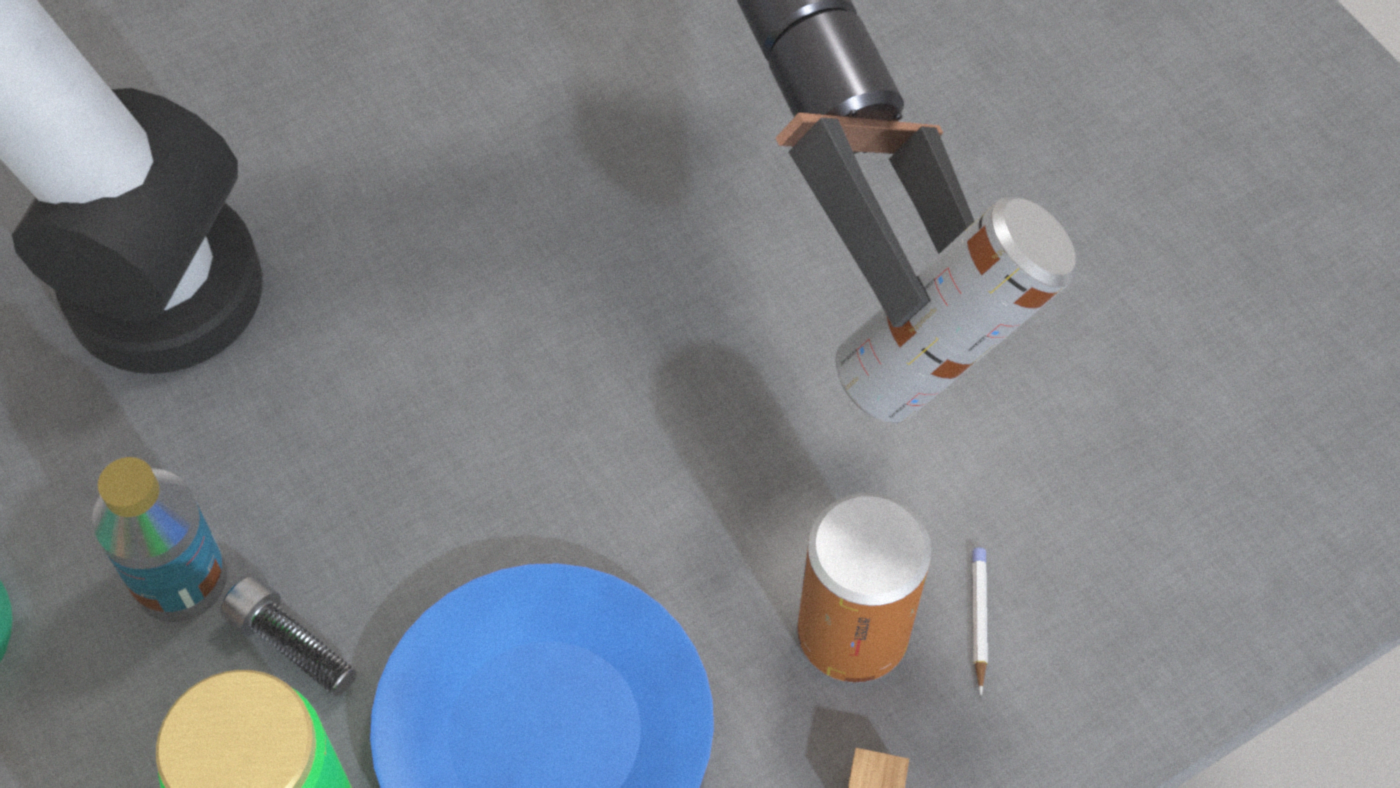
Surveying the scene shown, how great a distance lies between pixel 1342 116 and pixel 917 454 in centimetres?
40.7

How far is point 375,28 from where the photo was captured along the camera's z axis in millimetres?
1356

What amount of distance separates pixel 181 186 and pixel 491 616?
314 mm

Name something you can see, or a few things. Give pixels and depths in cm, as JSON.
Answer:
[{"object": "bolt", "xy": [284, 633], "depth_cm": 110.4}, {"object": "can", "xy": [959, 310], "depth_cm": 93.4}]

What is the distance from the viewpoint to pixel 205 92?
1.327 metres

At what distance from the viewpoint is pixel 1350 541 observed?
1164mm

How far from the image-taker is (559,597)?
3.694ft

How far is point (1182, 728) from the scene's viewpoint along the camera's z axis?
1.104 meters

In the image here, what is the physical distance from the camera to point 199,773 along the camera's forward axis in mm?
939

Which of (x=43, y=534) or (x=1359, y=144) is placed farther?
(x=1359, y=144)

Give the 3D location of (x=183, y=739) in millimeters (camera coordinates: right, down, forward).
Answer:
(-255, 171, 948)

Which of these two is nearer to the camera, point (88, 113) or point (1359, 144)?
point (88, 113)

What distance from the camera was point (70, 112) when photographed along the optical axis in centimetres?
106.7

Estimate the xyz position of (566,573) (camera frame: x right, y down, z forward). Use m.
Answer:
(-0.078, 0.105, 1.126)

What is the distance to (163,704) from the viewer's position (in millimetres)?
1107

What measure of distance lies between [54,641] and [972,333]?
57.3 centimetres

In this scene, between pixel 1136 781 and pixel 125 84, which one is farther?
pixel 125 84

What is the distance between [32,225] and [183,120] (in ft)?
0.354
